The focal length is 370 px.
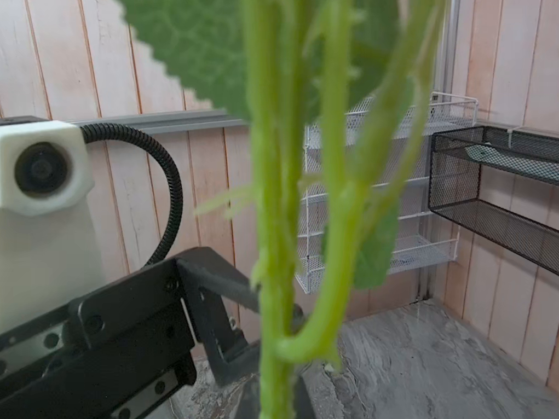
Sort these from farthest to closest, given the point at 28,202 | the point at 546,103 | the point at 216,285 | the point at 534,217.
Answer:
the point at 534,217
the point at 546,103
the point at 216,285
the point at 28,202

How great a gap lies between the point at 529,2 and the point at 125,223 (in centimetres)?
76.4

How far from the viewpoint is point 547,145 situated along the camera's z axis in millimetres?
555

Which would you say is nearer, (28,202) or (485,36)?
(28,202)

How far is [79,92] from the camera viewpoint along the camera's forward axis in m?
0.575

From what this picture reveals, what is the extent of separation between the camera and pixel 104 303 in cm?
16.2

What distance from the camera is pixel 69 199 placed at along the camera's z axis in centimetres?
15.0

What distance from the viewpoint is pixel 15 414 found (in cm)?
13.9

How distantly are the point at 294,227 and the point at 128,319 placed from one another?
0.140 m

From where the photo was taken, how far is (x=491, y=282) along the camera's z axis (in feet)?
2.426

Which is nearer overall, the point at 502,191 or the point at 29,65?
the point at 29,65

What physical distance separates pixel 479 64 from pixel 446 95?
0.075 m

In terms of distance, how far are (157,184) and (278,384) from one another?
2.080ft

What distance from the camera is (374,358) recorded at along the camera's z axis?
2.321 ft

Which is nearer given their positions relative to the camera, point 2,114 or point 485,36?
point 2,114

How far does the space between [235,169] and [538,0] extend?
22.00 inches

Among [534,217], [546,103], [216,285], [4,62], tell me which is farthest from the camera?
[534,217]

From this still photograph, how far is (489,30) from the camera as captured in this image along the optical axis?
0.652 m

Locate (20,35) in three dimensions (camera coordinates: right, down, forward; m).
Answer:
(-0.392, -0.247, 0.528)

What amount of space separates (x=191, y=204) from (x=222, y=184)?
0.067 m

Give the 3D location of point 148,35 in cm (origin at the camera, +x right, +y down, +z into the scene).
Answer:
(-2.2, -2.7, 5.8)

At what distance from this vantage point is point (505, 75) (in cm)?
64.0

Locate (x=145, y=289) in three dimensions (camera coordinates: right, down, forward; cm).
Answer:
(-6.5, 3.6, 17.7)
